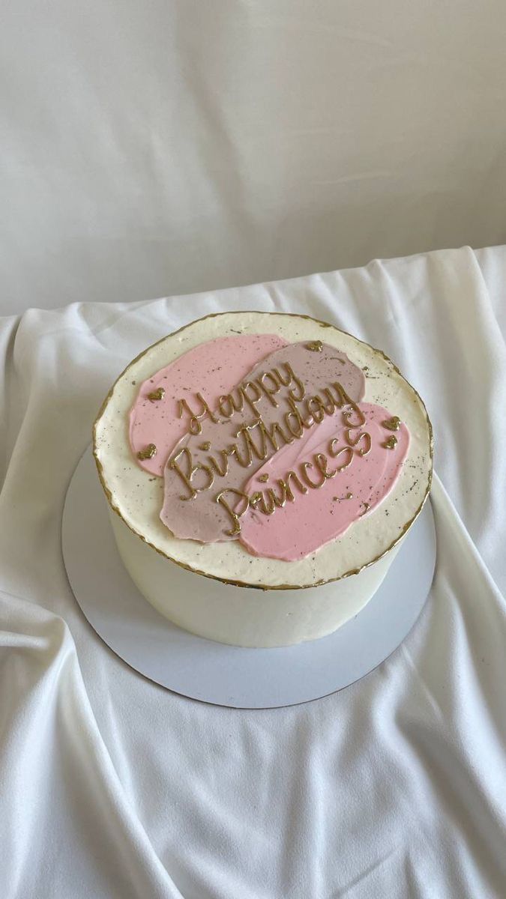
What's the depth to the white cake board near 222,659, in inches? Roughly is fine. 29 inches
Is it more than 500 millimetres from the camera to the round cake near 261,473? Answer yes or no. yes
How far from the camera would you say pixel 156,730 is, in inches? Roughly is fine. 28 inches
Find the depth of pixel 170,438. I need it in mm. 722 millimetres
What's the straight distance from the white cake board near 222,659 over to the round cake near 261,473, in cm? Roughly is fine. 12 centimetres
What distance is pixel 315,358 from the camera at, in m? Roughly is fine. 0.77 metres
